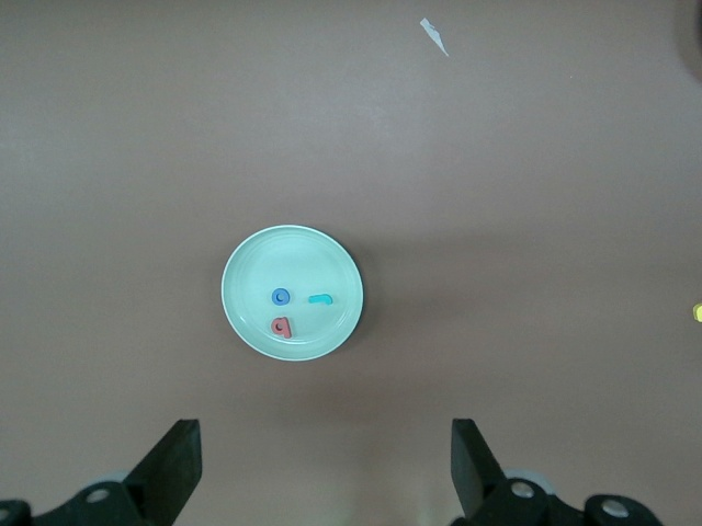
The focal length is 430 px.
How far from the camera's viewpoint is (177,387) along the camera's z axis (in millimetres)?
661

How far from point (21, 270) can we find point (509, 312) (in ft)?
2.366

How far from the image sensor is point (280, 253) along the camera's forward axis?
59.9 cm

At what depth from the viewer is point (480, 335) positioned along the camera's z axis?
24.54 inches

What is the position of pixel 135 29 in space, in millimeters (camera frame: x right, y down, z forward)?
(-282, -308, 542)

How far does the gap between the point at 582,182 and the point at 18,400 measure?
0.915m

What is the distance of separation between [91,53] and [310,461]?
0.668m

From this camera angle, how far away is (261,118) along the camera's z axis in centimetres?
56.3

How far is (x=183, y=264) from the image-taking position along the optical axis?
24.18 inches

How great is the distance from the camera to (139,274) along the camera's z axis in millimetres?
620

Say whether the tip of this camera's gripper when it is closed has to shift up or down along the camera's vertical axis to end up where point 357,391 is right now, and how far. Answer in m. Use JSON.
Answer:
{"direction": "down", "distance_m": 0.128}

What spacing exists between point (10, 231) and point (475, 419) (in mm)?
746

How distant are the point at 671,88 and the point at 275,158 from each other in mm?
517

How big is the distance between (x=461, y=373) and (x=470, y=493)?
0.536m

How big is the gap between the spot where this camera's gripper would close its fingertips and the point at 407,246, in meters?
0.450

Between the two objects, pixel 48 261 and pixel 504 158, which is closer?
pixel 504 158

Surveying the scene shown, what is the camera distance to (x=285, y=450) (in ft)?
2.234

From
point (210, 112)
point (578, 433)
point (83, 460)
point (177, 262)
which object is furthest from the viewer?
point (83, 460)

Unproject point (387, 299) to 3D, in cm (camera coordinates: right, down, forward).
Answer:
(4.8, 4.6, 61.6)

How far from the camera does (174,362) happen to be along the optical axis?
2.137 feet

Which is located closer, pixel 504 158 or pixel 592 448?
pixel 504 158

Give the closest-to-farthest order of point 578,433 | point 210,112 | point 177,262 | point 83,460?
point 210,112
point 177,262
point 578,433
point 83,460

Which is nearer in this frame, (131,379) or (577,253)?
(577,253)

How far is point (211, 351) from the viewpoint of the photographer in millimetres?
645

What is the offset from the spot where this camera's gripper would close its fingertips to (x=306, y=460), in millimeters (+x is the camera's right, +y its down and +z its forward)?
(-67, 250, 519)

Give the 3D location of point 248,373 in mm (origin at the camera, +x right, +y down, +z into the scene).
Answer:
(-163, 162, 651)

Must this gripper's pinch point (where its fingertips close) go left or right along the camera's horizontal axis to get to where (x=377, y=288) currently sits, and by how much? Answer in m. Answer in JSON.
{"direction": "right", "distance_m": 0.044}
